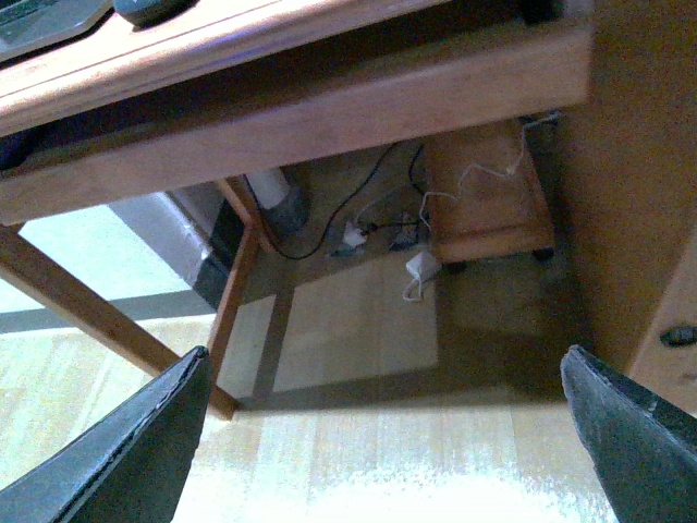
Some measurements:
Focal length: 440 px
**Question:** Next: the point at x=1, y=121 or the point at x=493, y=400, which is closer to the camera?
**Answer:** point at x=1, y=121

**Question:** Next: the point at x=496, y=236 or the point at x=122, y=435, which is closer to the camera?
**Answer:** point at x=122, y=435

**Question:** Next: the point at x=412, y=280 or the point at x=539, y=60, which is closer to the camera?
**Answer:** point at x=539, y=60

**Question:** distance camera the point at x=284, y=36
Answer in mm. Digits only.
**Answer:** 244

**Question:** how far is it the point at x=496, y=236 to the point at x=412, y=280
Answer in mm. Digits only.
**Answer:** 233

